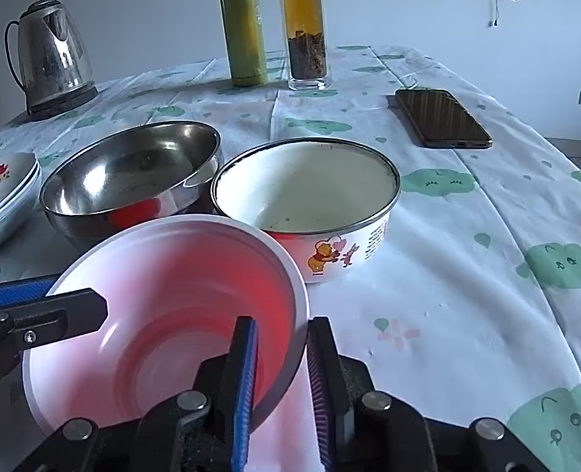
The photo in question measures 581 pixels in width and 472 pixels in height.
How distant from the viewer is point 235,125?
1.331 ft

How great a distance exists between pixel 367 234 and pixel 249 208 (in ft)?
0.29

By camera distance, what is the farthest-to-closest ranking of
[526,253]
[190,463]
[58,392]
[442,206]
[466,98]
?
[466,98] > [442,206] > [526,253] > [58,392] > [190,463]

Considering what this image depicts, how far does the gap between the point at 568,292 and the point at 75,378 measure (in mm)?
263

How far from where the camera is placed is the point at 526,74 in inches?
65.83

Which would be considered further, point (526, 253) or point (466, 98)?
point (466, 98)

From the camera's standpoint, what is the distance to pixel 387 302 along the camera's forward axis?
0.19 m

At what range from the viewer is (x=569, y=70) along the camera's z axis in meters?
1.60

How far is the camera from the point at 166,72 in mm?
722

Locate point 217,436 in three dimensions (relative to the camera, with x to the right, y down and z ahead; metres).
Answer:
(-0.015, 0.043, 0.072)

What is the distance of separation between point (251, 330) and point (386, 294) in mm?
107

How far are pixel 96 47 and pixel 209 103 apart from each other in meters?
1.73

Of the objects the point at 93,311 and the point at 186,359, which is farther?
the point at 186,359

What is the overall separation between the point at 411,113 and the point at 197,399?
38.2 cm

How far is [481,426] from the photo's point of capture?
6.7cm

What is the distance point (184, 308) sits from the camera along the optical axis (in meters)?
0.17

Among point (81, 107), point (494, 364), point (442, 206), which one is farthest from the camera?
point (81, 107)

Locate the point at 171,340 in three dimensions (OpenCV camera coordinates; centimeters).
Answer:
(-5.8, 5.1, 17.2)

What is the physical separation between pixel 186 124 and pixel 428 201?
0.609 feet

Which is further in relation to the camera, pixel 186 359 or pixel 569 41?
pixel 569 41

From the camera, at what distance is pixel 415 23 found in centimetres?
159.8

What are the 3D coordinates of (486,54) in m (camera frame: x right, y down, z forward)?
(1.061, -0.966, 1.645)

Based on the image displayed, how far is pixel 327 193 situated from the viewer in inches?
9.66
